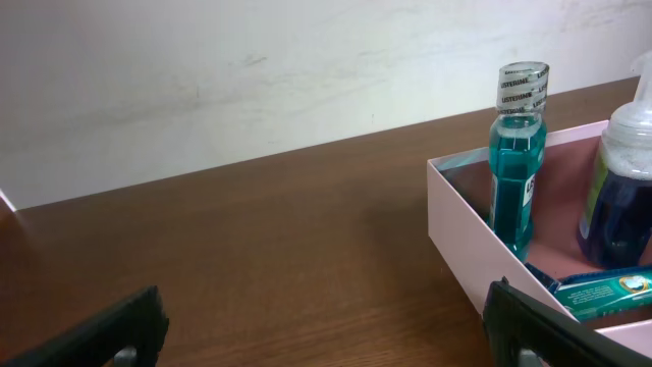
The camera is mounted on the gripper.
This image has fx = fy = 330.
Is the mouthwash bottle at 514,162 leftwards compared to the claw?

Nope.

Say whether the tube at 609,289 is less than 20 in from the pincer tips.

Yep.

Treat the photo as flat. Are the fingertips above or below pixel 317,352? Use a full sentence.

In the photo, the fingertips are above pixel 317,352.

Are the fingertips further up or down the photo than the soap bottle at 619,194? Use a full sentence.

The fingertips are further down in the photo.

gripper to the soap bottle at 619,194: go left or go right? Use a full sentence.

The lateral correction needed for the soap bottle at 619,194 is to the right.

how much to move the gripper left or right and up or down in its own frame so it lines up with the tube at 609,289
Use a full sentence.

To center the tube at 609,289 on the tool axis, the gripper moves 8.1 in right and 4.0 in down.

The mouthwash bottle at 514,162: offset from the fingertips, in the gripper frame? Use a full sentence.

In the end effector's own frame, reaching the mouthwash bottle at 514,162 takes a move of 5.5 in right, 0.8 in down and 6.1 in forward.

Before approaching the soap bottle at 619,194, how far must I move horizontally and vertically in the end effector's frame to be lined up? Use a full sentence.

Aligning the claw with the soap bottle at 619,194 in the tool frame takes 8.7 in right and 1.7 in down.

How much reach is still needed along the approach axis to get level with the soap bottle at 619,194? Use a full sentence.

In the pointing direction, the distance still to close between the jaws and the soap bottle at 619,194 is 5.8 in.

